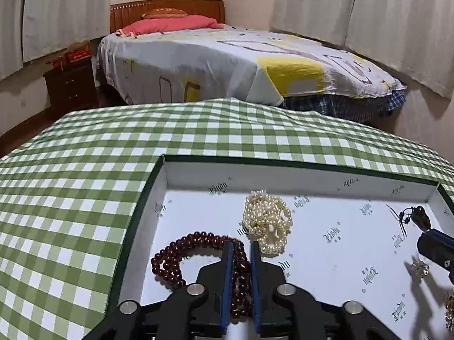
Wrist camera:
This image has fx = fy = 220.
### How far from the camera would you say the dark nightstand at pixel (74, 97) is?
1.301 meters.

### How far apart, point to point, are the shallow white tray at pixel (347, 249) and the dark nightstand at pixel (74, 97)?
2.101 meters.

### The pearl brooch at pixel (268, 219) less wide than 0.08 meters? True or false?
True.

